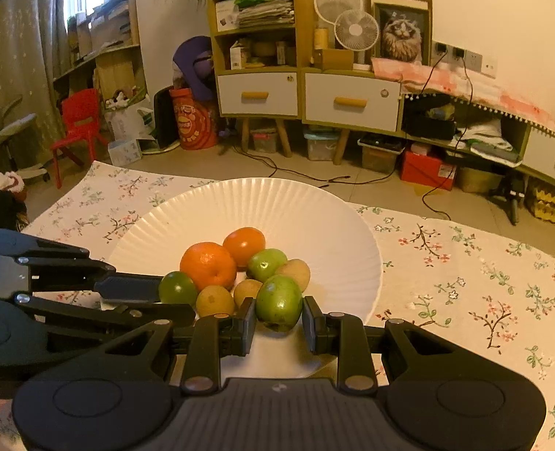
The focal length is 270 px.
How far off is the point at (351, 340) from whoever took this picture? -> approx. 7.5 cm
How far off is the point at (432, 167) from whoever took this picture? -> approx. 91.9 cm
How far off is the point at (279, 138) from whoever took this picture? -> approx. 119.9 cm
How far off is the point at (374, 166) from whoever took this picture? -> approx. 105.7 cm
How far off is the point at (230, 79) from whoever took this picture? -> approx. 103.0 cm
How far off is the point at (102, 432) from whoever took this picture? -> approx. 3.2 cm
